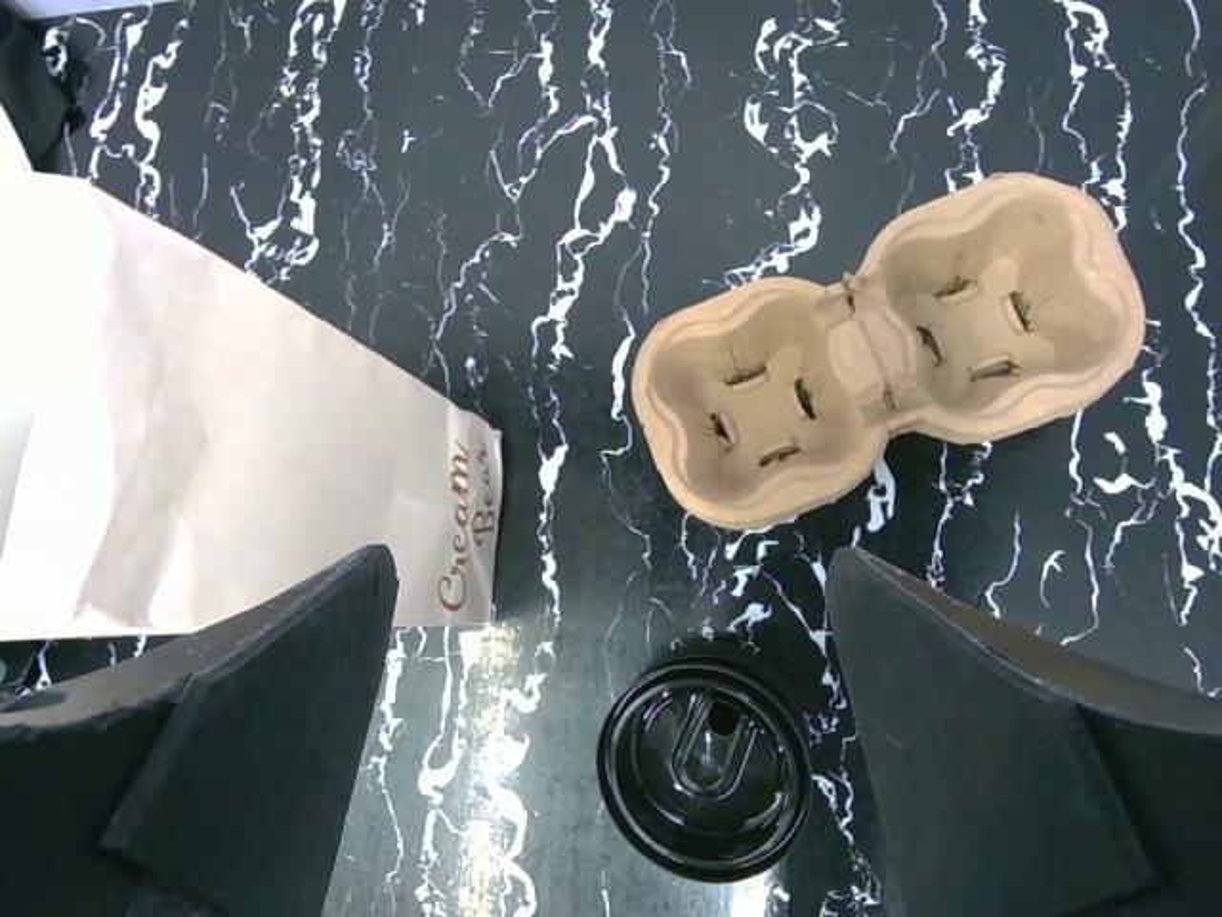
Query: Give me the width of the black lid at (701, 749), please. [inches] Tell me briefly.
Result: roughly 3.5 inches
